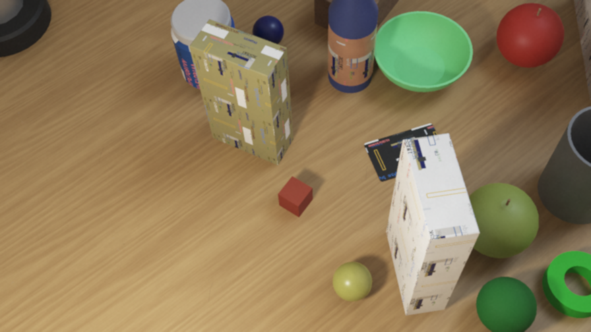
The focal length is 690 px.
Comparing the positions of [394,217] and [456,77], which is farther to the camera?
[456,77]

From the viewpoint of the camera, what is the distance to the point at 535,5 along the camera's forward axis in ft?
2.66

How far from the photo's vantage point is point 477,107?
2.702 feet

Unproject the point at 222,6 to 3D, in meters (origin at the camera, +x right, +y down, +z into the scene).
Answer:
(-0.083, -0.182, 0.790)

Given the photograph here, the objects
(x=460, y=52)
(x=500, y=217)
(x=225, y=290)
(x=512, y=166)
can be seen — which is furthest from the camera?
(x=460, y=52)

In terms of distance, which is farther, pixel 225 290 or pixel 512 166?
pixel 512 166

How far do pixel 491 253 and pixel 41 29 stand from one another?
62.2cm

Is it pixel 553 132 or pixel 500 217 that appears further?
pixel 553 132

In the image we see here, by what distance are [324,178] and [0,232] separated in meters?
0.36

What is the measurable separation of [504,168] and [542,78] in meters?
0.14

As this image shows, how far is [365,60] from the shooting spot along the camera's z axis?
79.3 centimetres

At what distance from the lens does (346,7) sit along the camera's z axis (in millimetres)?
729

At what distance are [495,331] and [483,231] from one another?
0.314ft

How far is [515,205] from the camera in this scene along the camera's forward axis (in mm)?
679

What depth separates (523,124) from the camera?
0.81m

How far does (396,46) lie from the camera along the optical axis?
86.3 cm

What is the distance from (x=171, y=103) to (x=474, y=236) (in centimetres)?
43.9

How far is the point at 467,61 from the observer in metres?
0.82

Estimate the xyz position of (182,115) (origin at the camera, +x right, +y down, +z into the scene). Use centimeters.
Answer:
(-13.6, -6.1, 83.4)

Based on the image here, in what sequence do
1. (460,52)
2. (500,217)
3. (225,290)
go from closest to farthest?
1. (500,217)
2. (225,290)
3. (460,52)

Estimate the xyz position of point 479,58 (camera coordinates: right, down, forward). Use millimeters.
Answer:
(230, -134, 861)

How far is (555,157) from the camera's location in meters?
0.71

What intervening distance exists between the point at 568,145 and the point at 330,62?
28.5 centimetres
